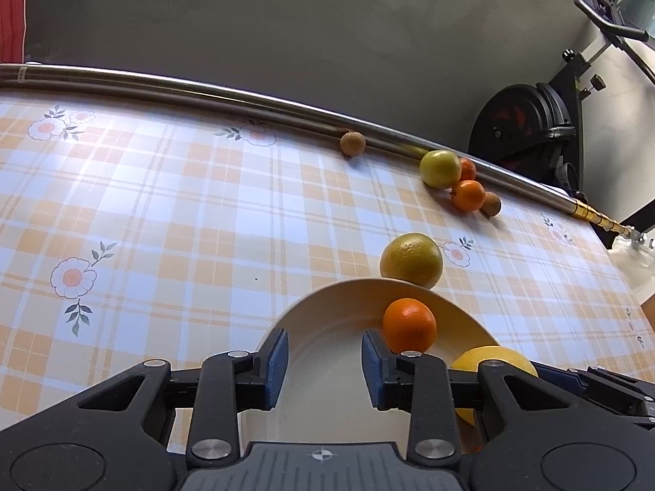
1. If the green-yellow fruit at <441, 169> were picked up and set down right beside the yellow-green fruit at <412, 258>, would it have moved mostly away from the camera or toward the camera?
Toward the camera
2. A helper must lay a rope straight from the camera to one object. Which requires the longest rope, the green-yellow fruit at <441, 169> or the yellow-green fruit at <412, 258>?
The green-yellow fruit
